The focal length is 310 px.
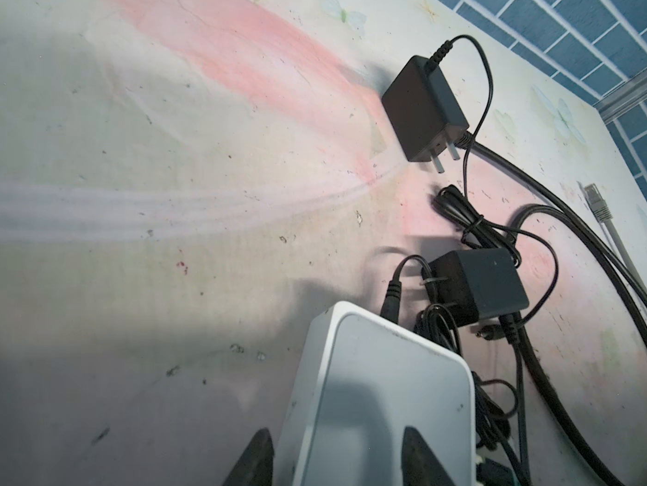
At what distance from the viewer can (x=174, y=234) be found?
12.0 cm

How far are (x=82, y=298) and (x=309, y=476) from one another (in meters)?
0.085

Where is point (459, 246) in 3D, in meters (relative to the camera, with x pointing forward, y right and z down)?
(0.203, 0.091, 0.003)

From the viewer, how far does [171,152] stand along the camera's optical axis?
0.134 metres

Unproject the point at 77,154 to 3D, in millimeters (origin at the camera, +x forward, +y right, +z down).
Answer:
(116, -87, -29)

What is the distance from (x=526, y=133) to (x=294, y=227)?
1.090 ft

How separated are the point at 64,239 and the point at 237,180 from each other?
0.064 metres

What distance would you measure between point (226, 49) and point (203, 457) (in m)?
0.176

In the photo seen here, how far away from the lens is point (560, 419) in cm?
18.0

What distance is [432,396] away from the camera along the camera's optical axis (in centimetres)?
11.1

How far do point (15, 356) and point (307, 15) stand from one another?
233 mm

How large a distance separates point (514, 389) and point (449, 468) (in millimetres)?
96

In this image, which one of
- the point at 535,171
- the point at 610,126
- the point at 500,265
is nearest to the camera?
the point at 500,265

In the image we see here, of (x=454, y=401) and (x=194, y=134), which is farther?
(x=194, y=134)

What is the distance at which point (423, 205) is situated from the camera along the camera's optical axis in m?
0.201

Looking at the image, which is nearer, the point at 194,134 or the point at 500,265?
the point at 194,134

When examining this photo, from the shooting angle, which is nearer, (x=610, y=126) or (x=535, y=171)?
(x=535, y=171)

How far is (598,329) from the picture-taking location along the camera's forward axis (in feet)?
0.829

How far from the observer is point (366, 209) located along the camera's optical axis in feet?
0.572

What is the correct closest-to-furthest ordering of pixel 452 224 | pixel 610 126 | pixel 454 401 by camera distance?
pixel 454 401 < pixel 452 224 < pixel 610 126

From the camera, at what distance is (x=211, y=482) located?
9.4 centimetres

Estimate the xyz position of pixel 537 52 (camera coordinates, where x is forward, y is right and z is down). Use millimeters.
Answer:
(477, 325, -269)

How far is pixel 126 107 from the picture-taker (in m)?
0.133
